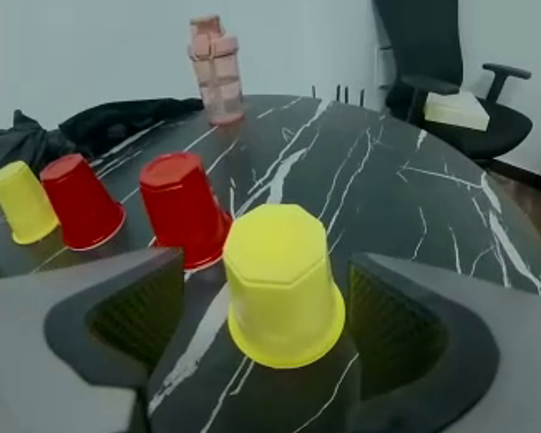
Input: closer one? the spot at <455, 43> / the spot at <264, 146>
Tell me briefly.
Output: The spot at <264, 146> is nearer.
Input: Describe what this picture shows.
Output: A gripper is positioned around an upside-down yellow cup on a dark marble-patterned table, with more red and yellow cups, a pink bottle, dark fabric and an office chair beyond.
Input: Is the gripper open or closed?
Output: It is open.
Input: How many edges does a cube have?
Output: Twelve edges
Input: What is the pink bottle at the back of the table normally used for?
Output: It is normally used for holding a drink.
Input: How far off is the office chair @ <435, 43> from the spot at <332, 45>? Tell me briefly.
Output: Somewhere around 536 mm.
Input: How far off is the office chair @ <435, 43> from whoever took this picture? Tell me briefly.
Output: Estimated at 843 mm.
